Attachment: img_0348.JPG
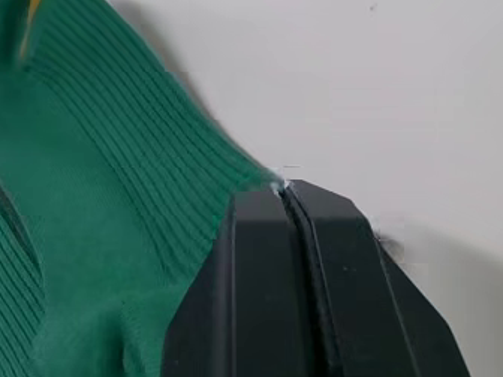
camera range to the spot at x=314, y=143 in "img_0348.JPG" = 176 mm
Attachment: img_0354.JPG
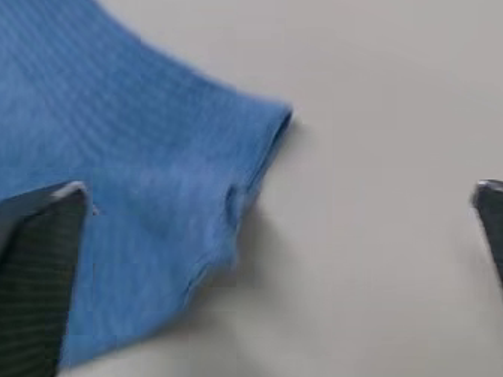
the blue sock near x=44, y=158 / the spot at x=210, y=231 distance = 57 mm
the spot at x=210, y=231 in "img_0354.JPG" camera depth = 145 mm
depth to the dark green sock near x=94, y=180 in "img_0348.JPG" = 187 mm
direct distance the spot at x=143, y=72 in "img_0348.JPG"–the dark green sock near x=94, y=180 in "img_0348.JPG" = 41 mm
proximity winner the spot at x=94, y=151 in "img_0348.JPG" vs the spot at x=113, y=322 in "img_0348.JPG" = The spot at x=113, y=322 in "img_0348.JPG"
